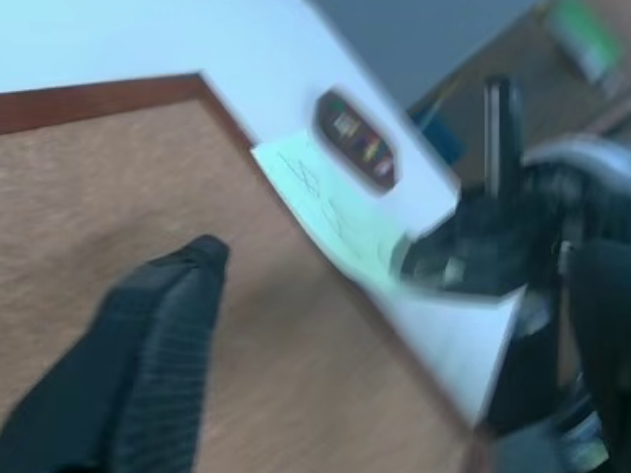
How far back from the lens is pixel <530, 257>?
Answer:
24.9 centimeters.
Say the depth of pixel <0, 291>.
Answer:
20.9 centimeters.
I want to know how far pixel <143, 325> is from the camera.
Answer:
7.2 centimeters.
farther from camera: pixel <51, 392> than pixel <358, 186>? Reply YES or NO.
Answer:
NO.
From where this photo was taken, how far away is pixel <491, 176>?
Answer:
26.1 centimeters.
